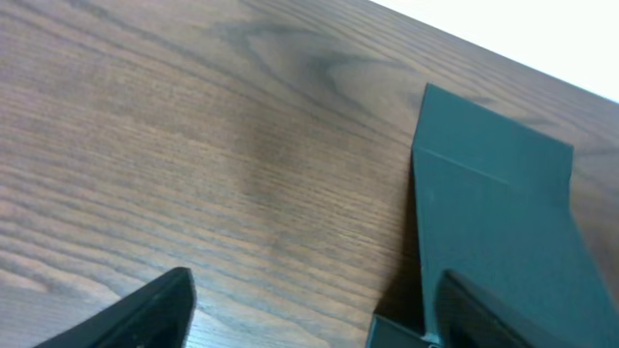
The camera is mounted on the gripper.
From the viewpoint of this shot, is pixel column 368, row 306 under 600 millimeters away? Reply YES or NO.
YES.
From the viewpoint of this shot, is pixel column 189, row 288 under 42 millimeters away? Reply YES or NO.
NO.
From the viewpoint of this shot, is pixel column 349, row 218 under 700 millimeters away? Reply YES or NO.
YES.
From the viewpoint of this shot, is pixel column 443, row 157 under 750 millimeters away? Reply YES or NO.
YES.
